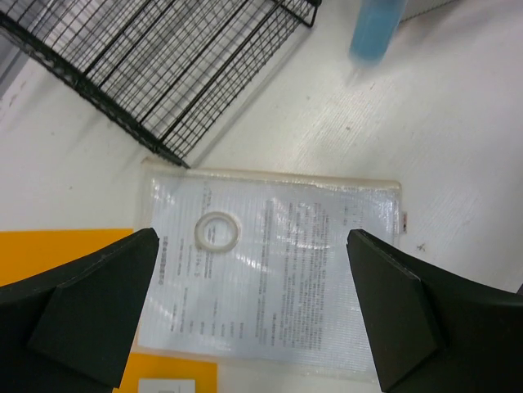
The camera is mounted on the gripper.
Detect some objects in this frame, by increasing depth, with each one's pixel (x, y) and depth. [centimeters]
- document in plastic sleeve: [285, 291]; 38.5 cm
- white plastic ring: [201, 241]; 38.5 cm
- orange folder: [27, 254]; 41.8 cm
- black wire basket: [164, 71]; 42.1 cm

